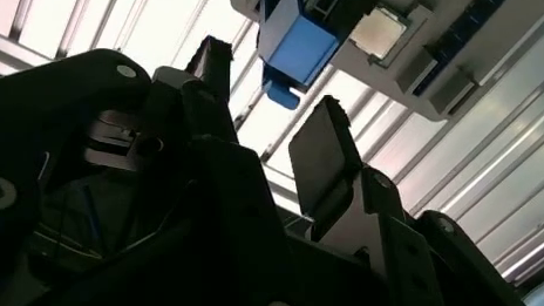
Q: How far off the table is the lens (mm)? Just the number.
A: 351
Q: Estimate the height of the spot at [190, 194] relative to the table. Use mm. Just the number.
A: 281
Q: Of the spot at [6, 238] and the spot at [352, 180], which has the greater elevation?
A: spot at [6, 238]
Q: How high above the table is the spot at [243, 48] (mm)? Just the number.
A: 0
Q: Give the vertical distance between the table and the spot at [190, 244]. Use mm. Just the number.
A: 294
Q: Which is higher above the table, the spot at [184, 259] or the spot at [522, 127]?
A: spot at [184, 259]
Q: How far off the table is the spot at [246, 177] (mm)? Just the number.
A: 279
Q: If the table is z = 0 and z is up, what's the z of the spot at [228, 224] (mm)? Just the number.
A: 293
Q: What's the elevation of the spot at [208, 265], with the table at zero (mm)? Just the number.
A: 297
